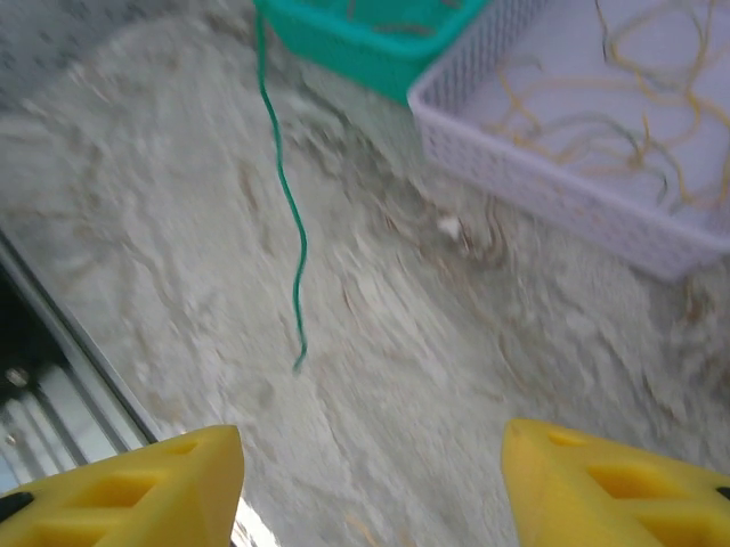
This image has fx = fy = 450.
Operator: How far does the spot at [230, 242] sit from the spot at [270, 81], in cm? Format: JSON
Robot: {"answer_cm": 20.8}
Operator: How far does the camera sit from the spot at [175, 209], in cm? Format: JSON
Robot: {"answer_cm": 44.8}
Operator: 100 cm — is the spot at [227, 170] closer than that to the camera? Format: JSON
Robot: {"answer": true}
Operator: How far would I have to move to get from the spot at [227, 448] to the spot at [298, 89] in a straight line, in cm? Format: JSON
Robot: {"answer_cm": 47.6}
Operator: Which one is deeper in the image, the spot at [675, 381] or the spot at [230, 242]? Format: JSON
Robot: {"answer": "spot at [230, 242]"}
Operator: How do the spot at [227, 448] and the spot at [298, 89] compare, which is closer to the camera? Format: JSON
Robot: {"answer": "spot at [227, 448]"}
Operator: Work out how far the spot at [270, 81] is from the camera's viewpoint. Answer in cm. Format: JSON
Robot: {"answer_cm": 50.6}
